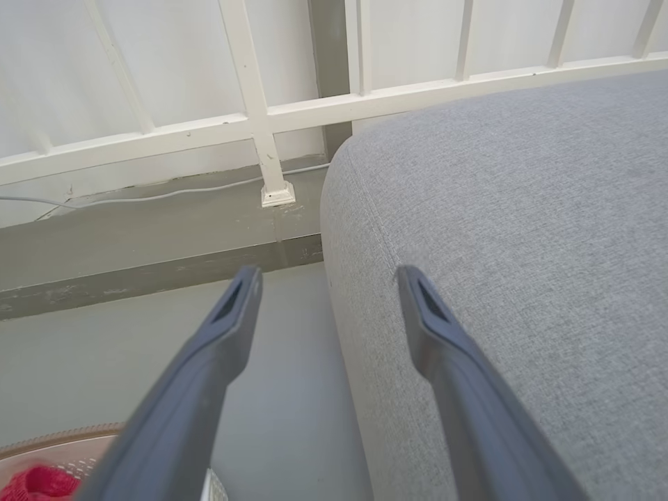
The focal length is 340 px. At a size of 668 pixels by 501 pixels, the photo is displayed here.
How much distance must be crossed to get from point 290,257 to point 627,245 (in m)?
0.525

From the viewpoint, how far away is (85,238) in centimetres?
68.0

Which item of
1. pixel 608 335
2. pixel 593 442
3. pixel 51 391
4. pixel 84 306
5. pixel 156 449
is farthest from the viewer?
pixel 84 306

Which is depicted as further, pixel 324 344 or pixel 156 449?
pixel 324 344

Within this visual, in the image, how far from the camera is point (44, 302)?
61.1cm

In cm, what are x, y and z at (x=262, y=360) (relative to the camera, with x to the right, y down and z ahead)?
(-11.0, 17.1, 52.5)

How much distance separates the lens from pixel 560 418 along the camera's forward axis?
0.440ft

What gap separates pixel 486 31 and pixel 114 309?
97.7 cm

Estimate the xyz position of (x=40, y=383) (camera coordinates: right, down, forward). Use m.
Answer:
(-0.482, 0.219, 0.521)

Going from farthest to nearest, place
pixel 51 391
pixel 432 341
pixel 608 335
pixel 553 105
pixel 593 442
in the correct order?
pixel 51 391
pixel 553 105
pixel 608 335
pixel 593 442
pixel 432 341

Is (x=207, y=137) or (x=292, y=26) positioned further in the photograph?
(x=292, y=26)

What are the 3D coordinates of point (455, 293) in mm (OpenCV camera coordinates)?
(65, 24, 188)

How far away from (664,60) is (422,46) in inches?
18.09

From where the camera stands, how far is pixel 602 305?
6.19 inches

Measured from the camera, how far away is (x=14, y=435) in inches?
18.17

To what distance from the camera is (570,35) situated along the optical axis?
0.599 m

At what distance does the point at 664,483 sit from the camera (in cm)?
11.1

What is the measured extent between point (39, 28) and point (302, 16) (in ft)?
1.764

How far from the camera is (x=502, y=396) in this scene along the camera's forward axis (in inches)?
2.70

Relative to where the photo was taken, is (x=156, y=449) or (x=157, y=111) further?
(x=157, y=111)

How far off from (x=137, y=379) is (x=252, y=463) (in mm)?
236

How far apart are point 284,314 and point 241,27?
18.16 inches

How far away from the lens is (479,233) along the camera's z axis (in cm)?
20.7
